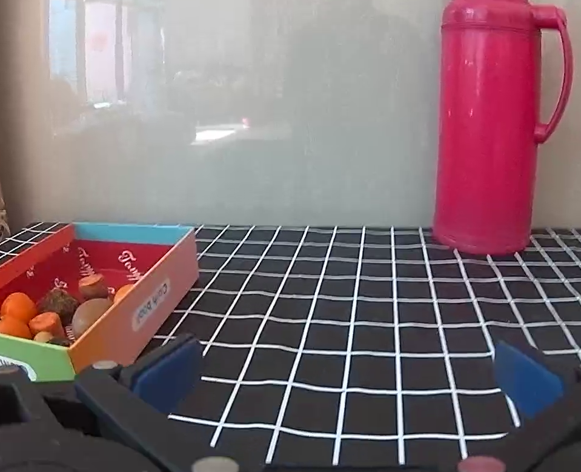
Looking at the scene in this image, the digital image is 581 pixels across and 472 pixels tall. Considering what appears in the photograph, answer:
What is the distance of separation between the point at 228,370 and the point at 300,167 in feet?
1.243

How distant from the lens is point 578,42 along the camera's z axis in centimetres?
50.6

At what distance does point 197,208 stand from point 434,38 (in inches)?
16.98

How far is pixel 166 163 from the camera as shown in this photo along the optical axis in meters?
0.683

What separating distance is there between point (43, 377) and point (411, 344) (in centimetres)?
28.2

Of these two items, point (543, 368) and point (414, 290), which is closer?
point (543, 368)

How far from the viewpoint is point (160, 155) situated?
682mm

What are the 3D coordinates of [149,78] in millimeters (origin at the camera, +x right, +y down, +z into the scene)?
(-223, -240, 646)

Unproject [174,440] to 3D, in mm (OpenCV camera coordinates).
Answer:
(-19, 32, 65)

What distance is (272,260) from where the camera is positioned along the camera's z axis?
1.729ft

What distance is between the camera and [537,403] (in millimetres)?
90

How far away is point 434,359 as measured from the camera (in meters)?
0.327

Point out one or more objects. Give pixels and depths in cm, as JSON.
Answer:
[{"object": "red thermos", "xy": [488, 105], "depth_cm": 46.4}, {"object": "checked tablecloth", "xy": [391, 306], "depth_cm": 41.1}]

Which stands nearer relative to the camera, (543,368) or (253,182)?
(543,368)

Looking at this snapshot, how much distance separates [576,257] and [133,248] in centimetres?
53.1

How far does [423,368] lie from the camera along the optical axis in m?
0.318

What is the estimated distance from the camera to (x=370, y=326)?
0.379 m

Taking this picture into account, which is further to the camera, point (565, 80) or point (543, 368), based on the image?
point (565, 80)
